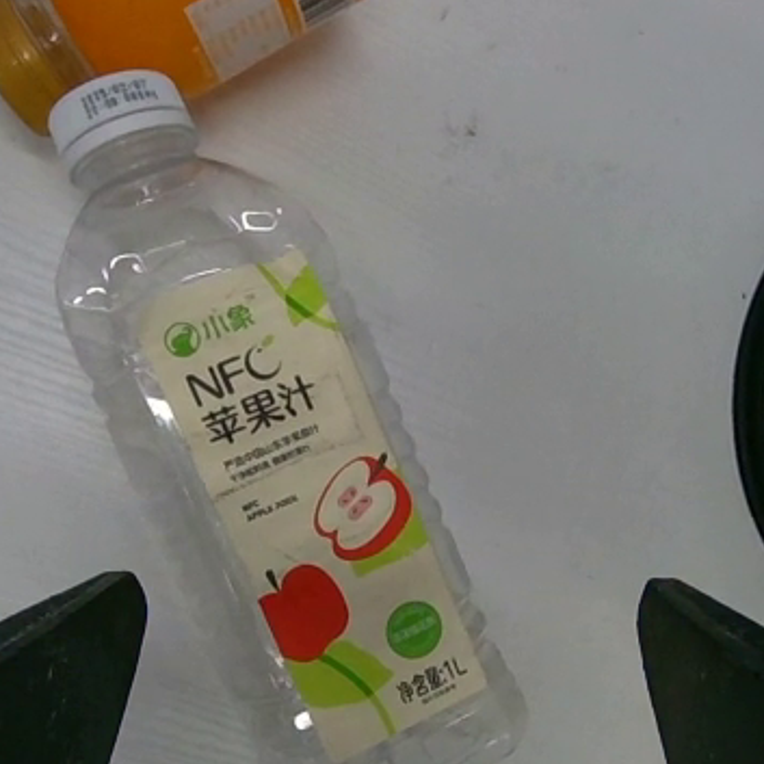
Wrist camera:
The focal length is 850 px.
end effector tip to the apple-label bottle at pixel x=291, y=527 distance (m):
0.084
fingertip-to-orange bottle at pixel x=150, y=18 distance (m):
0.190
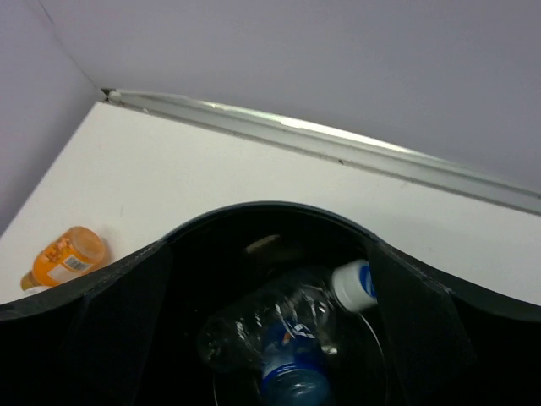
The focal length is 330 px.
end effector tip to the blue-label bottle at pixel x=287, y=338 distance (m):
0.169
